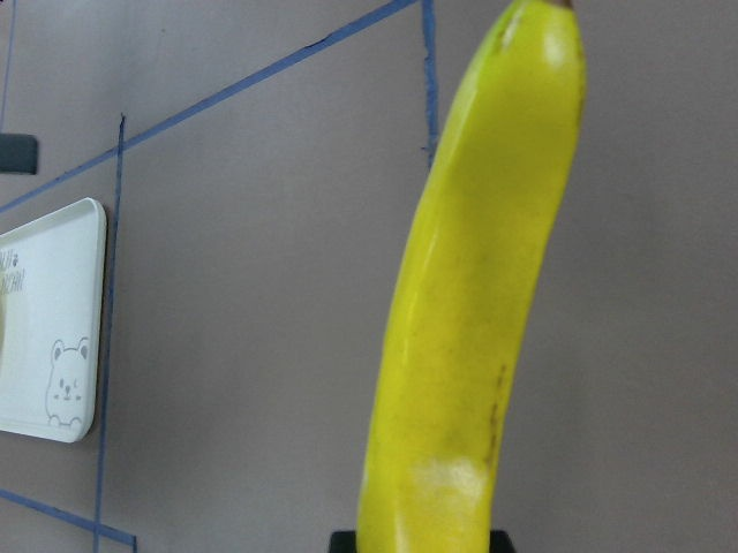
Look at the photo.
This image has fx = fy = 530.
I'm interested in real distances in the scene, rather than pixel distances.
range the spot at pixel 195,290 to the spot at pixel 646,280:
14.1 inches.
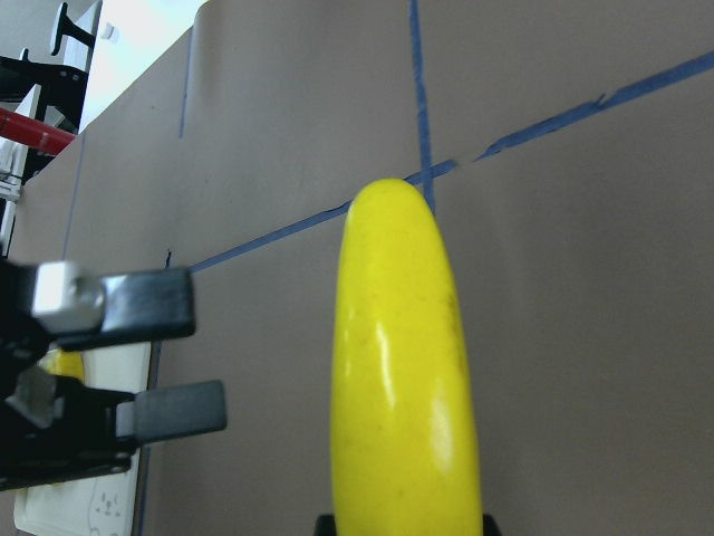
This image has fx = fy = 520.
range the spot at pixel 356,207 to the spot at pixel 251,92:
19.3 inches.
